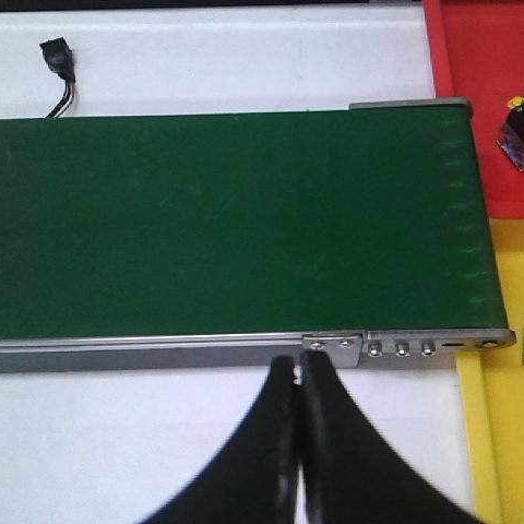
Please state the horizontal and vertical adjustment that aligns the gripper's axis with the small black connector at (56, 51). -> 207 millimeters to the left and 66 millimeters up
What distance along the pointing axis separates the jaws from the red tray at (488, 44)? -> 395 millimeters
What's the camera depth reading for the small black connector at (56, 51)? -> 453 millimeters
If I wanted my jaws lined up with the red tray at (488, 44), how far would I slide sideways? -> 157 millimeters to the right
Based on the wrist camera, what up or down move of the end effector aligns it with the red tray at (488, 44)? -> 73 millimeters up
